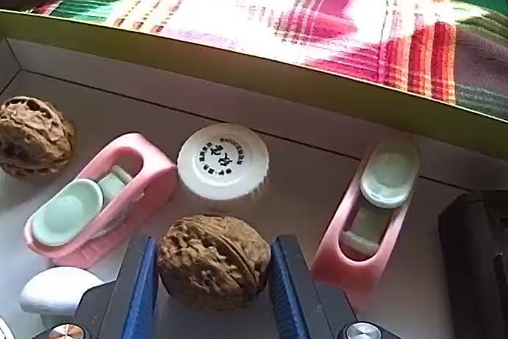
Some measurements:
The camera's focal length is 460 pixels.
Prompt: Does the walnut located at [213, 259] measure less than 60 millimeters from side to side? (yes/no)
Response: Yes

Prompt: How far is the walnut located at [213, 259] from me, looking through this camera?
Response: 106 millimeters

